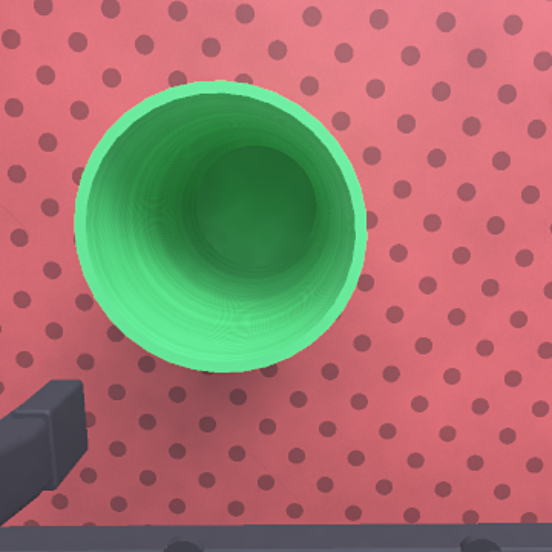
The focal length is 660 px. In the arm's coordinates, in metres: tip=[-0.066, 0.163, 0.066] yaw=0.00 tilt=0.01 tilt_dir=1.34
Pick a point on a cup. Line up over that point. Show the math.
Cup: at (220, 226)
Spot straight below the gripper: (328, 293)
Error right in the image ~ -0.043 m
Error up in the image ~ 0.029 m
Image right, in the arm's axes = (cos(yaw), sin(yaw)) = (cos(0.00), sin(0.00)) = (1.000, 0.000)
Image up, in the arm's axes = (-sin(yaw), cos(yaw)) = (0.000, 1.000)
Move = error right * image right + error up * image up = -0.043 * (1.000, 0.000) + 0.029 * (0.000, 1.000) = (-0.043, 0.029) m
Goal = tip + move = (-0.066, 0.163) + (-0.043, 0.029) = (-0.109, 0.192) m
Length of the move = sqrt((-0.043)**2 + 0.029**2) = 0.052 m
Lined up to begin with (within 0.02 m)? 0.052 >= 0.02, so no
